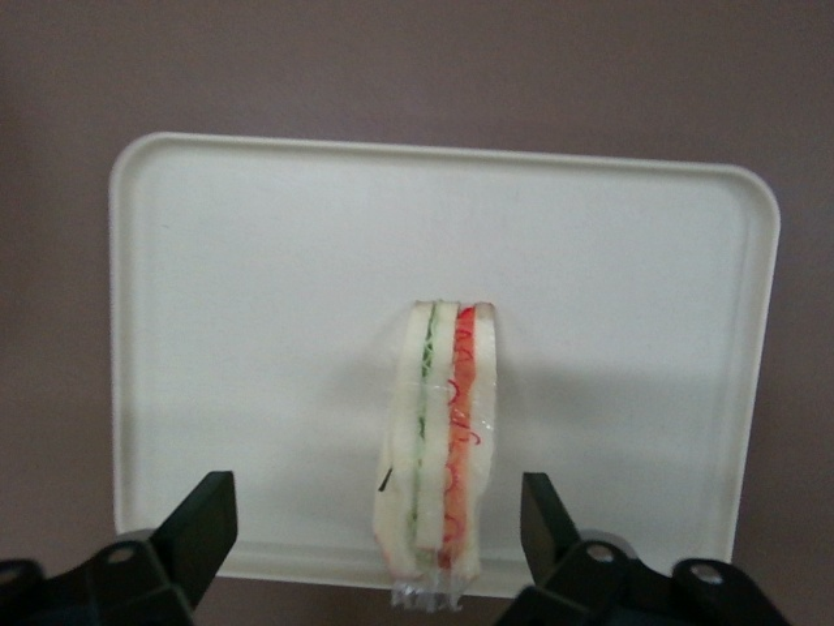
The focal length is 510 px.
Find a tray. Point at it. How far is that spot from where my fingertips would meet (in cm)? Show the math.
Where the fingertips would meet: at (382, 481), depth ≈ 16.3 cm
Tray: at (249, 261), depth ≈ 29.9 cm
Forward = object depth - fingertip depth = 29.9 - 16.3 = 13.6 cm
Right of the fingertips ≈ -8.9 cm
Down from the fingertips ≈ -8.7 cm
Total distance = √(forward² + right² + down²) = √(13.6² + (-8.9)² + (-8.7)²) = 18.4 cm
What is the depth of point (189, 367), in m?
0.307
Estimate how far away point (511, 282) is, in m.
0.296
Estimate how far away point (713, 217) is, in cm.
28.8
